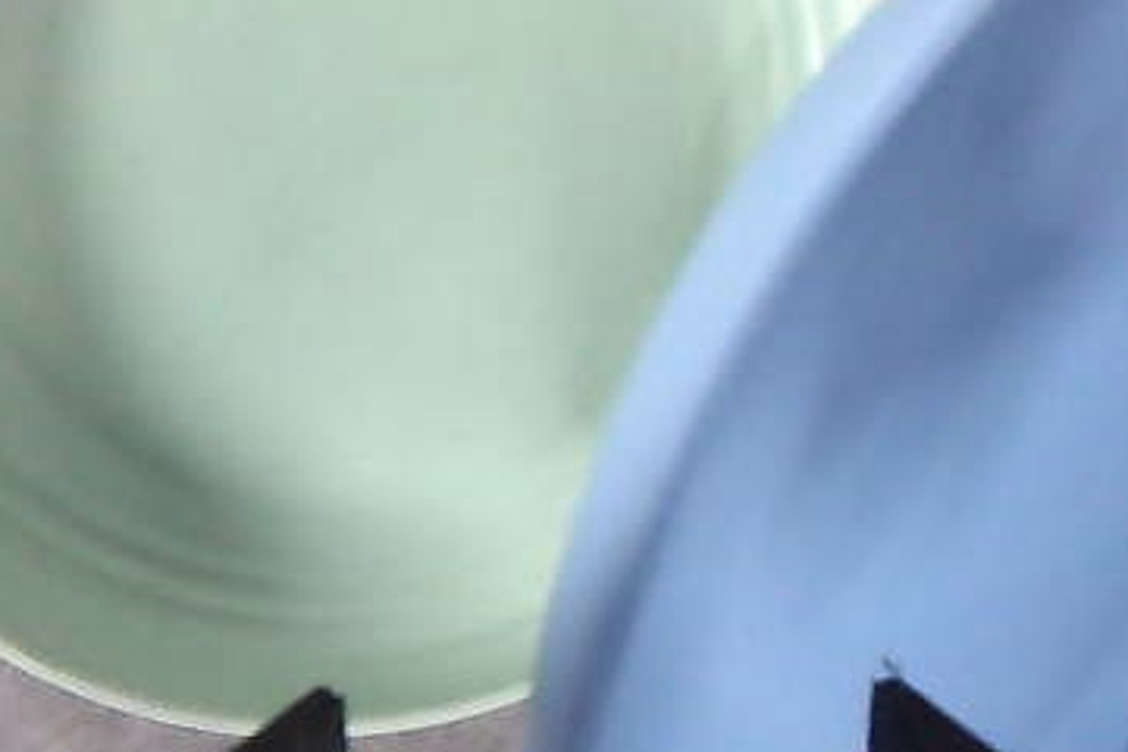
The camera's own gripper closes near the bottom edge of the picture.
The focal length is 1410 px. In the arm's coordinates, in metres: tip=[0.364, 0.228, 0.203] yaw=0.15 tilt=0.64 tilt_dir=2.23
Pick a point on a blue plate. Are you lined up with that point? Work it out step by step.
Blue plate: at (1107, 380)
Going straight down, the gripper lands at: (609, 732)
Offset right in the picture ≈ 0.043 m
Offset up in the picture ≈ 0.044 m
Picture right, in the arm's axes = (cos(yaw), sin(yaw)) = (cos(0.15), sin(0.15)) = (0.989, 0.149)
Picture up, in the arm's axes = (-sin(yaw), cos(yaw)) = (-0.149, 0.989)
Move = offset right · picture right + offset up · picture up = 0.043 · (0.989, 0.149) + 0.044 · (-0.149, 0.989) = (0.036, 0.050) m
New position = tip + move = (0.364, 0.228) + (0.036, 0.050) = (0.400, 0.278) m
Distance to move = √(0.036² + 0.050²) = 0.062 m
Lined up (within 0.02 m)? 0.062 ≥ 0.02, so no
